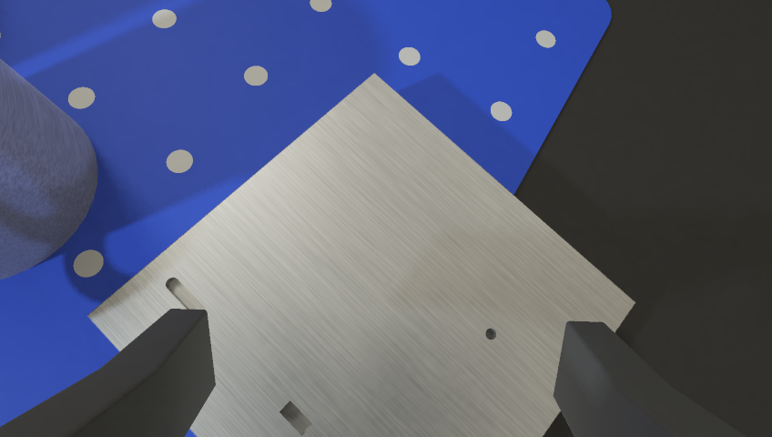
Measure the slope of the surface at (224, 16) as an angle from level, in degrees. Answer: 0°
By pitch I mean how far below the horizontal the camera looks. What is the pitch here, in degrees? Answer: 72°
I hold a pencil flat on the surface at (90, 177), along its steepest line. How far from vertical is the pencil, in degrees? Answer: 0°
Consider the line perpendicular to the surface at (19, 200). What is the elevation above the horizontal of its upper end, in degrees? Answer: 0°
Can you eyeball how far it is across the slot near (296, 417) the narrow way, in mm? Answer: 5 millimeters
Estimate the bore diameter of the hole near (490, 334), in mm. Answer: 4 millimeters
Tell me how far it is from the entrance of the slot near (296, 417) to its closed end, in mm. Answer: 7 millimeters
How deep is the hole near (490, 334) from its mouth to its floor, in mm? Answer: 7 millimeters
